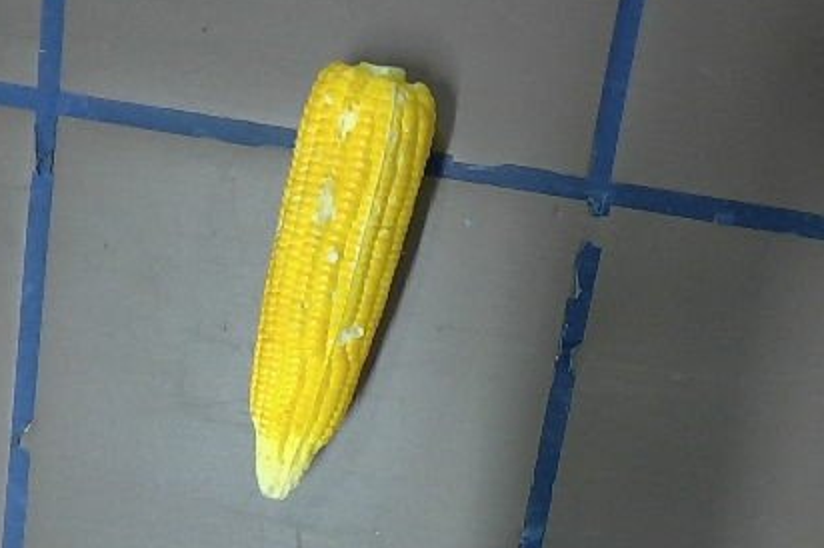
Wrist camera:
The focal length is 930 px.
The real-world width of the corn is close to 4.9 cm.
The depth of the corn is 35.9 cm.
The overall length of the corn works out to 18.5 cm.
